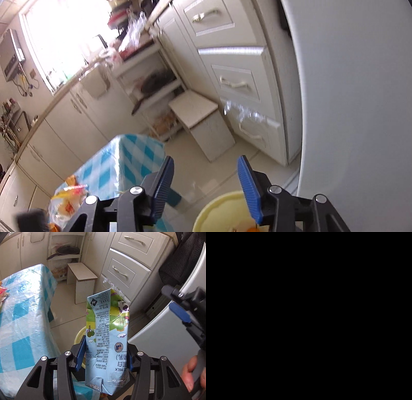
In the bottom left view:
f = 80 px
| sensor-to-pale yellow bin at pixel 80,335 distance | 0.326 m |
| sensor-to-light-blue milk carton at pixel 107,336 distance | 0.090 m |
| sensor-to-white stool at pixel 83,281 distance | 0.600 m |
